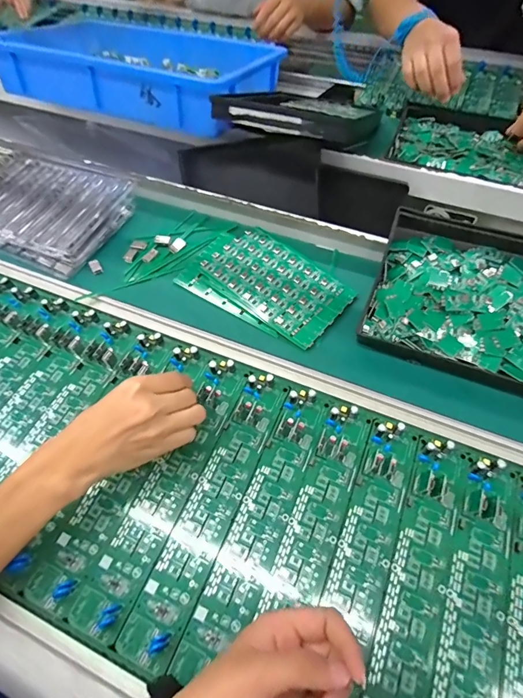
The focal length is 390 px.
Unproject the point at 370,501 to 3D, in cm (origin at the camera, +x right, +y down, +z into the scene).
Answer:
(10.4, 14.5, 37.7)

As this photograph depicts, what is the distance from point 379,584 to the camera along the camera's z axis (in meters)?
0.340

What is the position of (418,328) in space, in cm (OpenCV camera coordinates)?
(17.4, -2.3, 43.8)

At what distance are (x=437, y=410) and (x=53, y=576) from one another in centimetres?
40.6

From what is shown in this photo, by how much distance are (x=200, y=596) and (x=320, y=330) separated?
0.956ft

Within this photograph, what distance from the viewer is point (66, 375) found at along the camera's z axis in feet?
1.504

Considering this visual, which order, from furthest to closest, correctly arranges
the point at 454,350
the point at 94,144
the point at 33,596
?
the point at 94,144
the point at 454,350
the point at 33,596

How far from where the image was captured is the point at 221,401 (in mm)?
438

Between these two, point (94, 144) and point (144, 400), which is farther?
point (94, 144)

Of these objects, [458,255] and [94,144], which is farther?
[94,144]

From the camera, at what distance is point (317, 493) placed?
0.383 meters

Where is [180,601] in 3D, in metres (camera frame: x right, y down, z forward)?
(-0.069, 0.216, 0.337)

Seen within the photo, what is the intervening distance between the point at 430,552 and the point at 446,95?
66.8 cm

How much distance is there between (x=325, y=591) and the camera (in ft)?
1.110

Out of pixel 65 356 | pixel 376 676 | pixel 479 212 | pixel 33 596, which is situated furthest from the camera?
pixel 479 212

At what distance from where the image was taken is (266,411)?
0.427 m

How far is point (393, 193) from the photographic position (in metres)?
0.585

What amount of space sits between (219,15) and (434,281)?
0.957 metres

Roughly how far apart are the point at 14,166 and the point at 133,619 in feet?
2.083

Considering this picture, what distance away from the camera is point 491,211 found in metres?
0.556

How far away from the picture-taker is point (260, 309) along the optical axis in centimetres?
47.9

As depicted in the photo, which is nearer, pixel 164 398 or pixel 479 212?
pixel 164 398

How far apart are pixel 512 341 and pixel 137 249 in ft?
1.556
